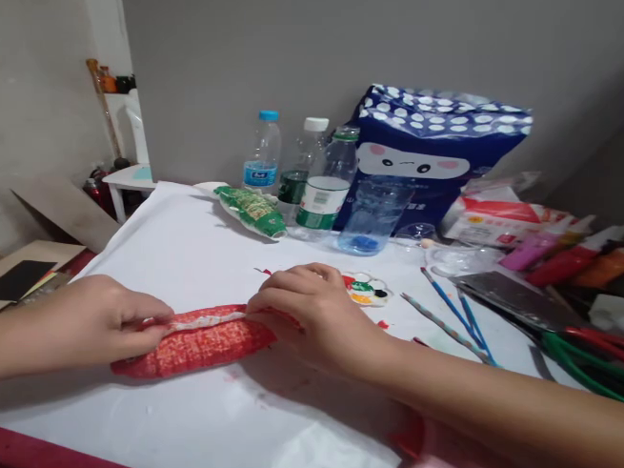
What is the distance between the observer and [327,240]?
1.801 feet

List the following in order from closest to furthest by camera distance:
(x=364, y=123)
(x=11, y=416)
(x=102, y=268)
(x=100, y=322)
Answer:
(x=100, y=322)
(x=11, y=416)
(x=102, y=268)
(x=364, y=123)

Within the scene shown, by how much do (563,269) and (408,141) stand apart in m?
0.32

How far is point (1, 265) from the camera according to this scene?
105.9 cm

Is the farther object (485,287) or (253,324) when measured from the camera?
(485,287)

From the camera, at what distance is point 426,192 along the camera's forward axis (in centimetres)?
56.5

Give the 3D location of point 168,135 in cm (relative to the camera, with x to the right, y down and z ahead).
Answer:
(-30.5, -28.2, 59.6)

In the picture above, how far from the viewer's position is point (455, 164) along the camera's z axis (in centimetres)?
50.7

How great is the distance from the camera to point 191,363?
0.756 ft

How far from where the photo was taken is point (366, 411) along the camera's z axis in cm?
26.8

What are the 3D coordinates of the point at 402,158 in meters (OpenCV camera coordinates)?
(0.120, -0.143, 0.502)

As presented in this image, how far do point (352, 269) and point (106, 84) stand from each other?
88.97 inches

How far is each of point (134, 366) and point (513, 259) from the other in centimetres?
58.2

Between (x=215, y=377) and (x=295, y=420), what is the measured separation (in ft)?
0.27

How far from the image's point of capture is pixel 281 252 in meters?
0.49

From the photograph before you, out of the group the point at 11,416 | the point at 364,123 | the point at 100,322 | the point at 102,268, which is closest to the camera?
the point at 100,322

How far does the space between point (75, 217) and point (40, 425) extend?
1757 mm

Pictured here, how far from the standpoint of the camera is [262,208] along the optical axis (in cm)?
49.8

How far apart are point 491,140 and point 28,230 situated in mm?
1836

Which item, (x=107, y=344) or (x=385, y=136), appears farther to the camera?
(x=385, y=136)

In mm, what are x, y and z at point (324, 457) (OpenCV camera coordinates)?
(8, 226, 226)

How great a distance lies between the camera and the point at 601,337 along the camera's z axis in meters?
0.42
